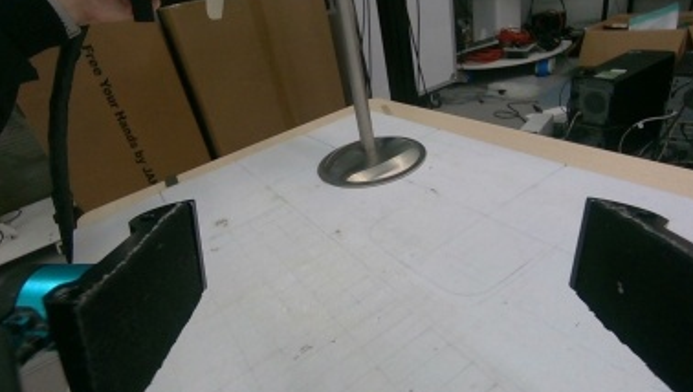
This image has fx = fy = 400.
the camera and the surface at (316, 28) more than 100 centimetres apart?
Yes.

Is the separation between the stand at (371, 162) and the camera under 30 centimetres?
No.

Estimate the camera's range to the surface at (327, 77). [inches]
87.6 inches.

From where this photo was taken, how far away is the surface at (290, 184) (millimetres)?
534 millimetres.

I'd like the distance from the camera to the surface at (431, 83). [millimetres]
2660 millimetres.

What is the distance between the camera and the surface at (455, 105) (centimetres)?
265.9 centimetres.

